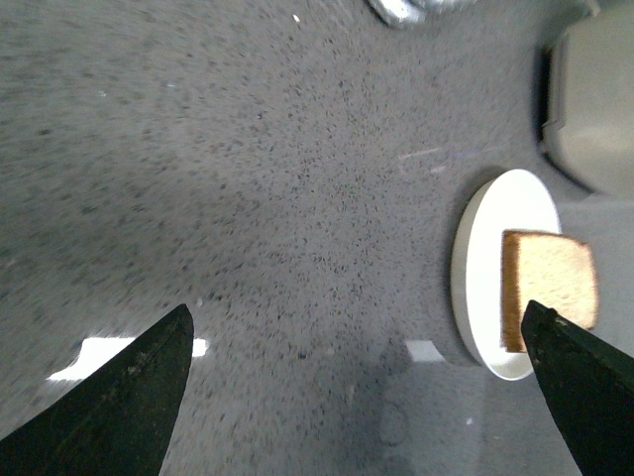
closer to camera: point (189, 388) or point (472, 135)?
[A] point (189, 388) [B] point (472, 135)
[A]
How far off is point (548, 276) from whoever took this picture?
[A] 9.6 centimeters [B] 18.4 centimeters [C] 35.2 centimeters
[C]
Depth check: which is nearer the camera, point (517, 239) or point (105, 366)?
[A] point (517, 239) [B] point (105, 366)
[B]
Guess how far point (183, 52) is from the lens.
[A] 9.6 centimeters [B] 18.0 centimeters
[B]
